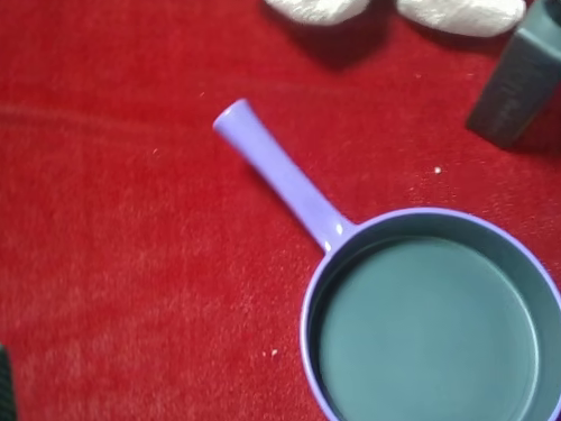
Distance to pixel x=11, y=78 exceeds distance to pixel x=231, y=137 by how much? No need to be exact. Write numbers in words. Answer: Seven centimetres
Please tell me the depth of pixel x=237, y=73 as seen from the camera. No need to be exact. Write numbers in words. Answer: Forty-six centimetres
Give me the direct distance from pixel x=311, y=247 to pixel x=11, y=78. No need to be exact. Write numbers in words. Answer: Twenty-three centimetres
Between pixel x=231, y=137 and pixel x=237, y=73, what's the distance? No need to be exact. Write numbers in words. Answer: Nine centimetres
Work out how far pixel x=237, y=226 is from the camera's viewpoint. No need to be exact. Write numbers in words. Answer: Forty-two centimetres
distance from camera to pixel x=104, y=79? No need to be exact. Write numbers in words. Answer: Forty-six centimetres
How far away from the viewer does pixel x=102, y=87 sit? No need to be exact. Write numbers in words. Answer: Forty-five centimetres
If I drew a straight line from pixel x=102, y=87 to pixel x=237, y=226, how long would it be? No need to be exact. Write numbers in words. Answer: Thirteen centimetres
